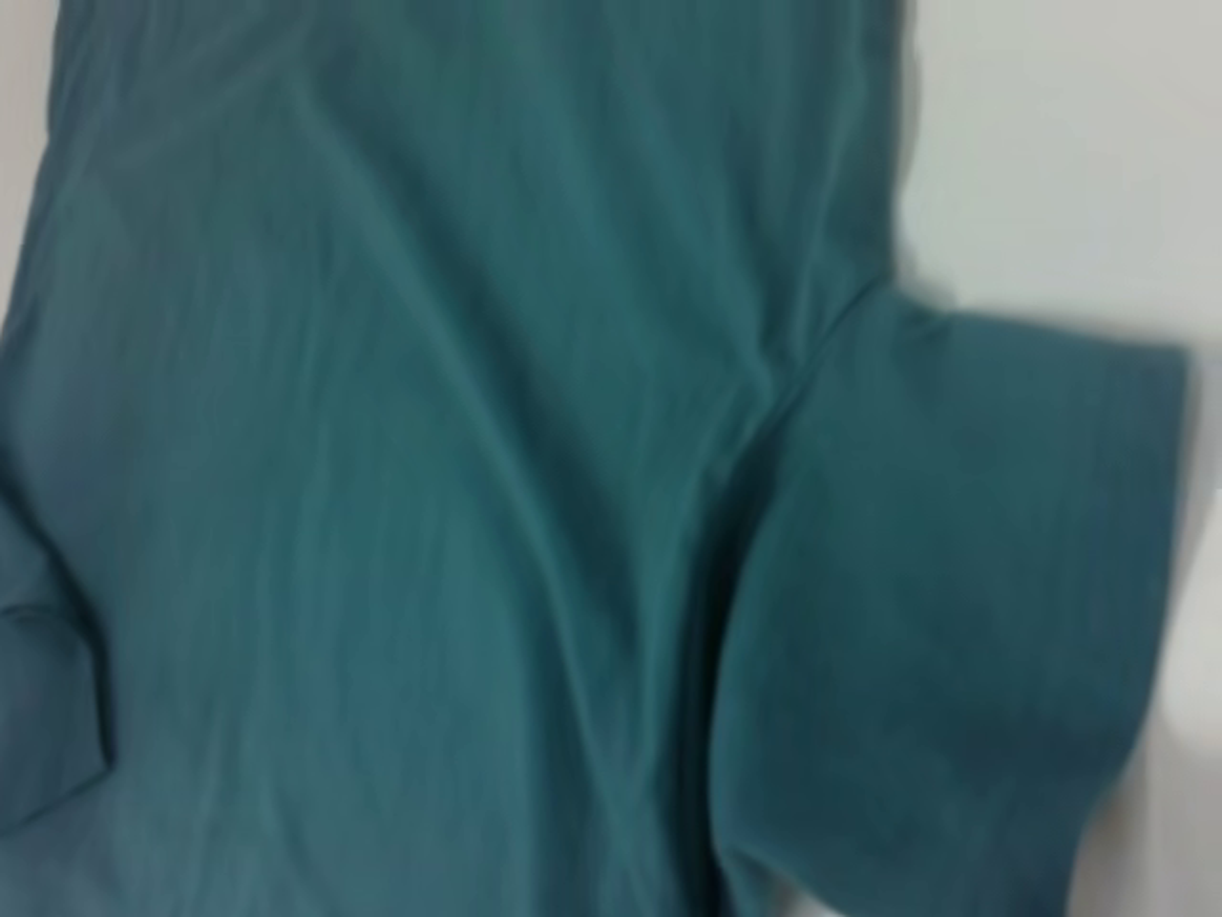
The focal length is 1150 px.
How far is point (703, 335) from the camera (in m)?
0.319
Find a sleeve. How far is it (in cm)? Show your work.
Position in the image: (944, 629)
Opposite edges: (735, 588), (1153, 661)
Span in the image = √((1153 − 735)² + (661 − 588)²) = 424 px
True span ≈ 9.7 cm
Distance from the camera = focal length × true span ÷ span in the image = 1150 × 9.7 ÷ 424 = 26.3 cm
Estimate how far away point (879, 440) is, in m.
0.278
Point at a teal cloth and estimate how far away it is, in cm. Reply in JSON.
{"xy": [516, 526], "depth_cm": 34.8}
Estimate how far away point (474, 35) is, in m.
0.419
